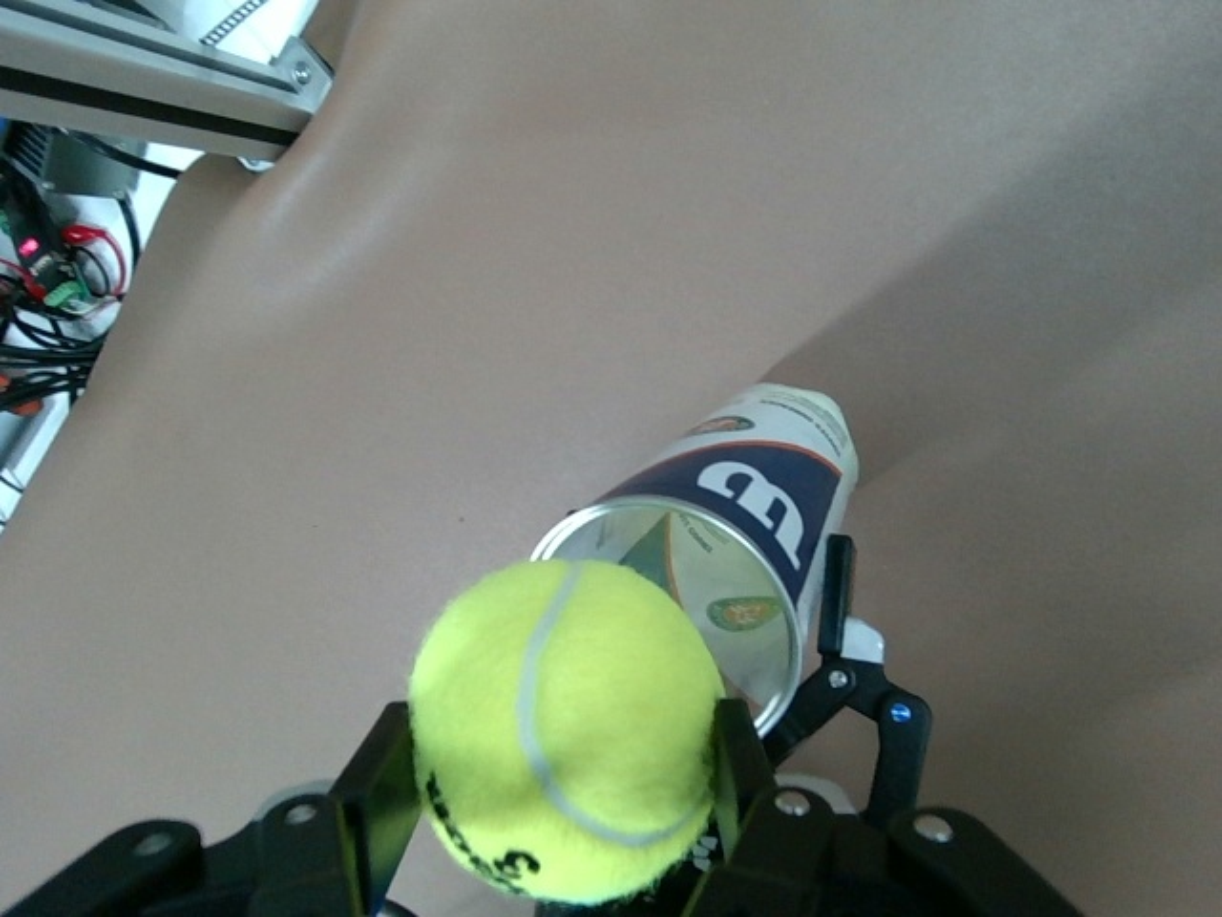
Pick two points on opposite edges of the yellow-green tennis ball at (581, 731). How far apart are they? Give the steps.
True span ≈ 5.7 cm
Endpoints: (413, 724), (710, 738)
Span in the image = sqrt((710 - 413)^2 + (738 - 724)^2) = 297 px
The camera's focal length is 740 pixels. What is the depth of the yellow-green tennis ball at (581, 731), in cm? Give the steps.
Depth = focal length * true span / span in the image = 740 * 5.7 / 297 = 14.2 cm
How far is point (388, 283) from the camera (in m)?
0.43
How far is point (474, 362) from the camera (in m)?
0.42
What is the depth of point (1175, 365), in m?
0.31
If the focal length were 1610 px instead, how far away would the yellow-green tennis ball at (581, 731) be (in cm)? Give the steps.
Depth = focal length * true span / span in the image = 1610 * 5.7 / 297 = 30.9 cm
